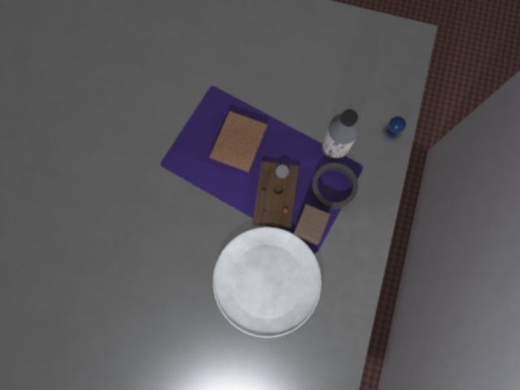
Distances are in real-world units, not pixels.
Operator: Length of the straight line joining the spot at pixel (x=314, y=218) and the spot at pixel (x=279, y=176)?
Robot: 11.9 cm
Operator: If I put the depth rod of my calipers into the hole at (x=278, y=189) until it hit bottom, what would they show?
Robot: 0.7 cm
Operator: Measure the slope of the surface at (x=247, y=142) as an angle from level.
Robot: 0 degrees
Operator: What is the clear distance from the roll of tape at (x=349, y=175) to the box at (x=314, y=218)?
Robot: 2.0 cm
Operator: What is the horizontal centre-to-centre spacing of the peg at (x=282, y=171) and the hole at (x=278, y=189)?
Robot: 3.9 cm
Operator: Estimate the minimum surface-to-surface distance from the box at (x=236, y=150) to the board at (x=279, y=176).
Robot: 1.8 cm
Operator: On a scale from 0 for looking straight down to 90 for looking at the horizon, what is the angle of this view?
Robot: 13 degrees
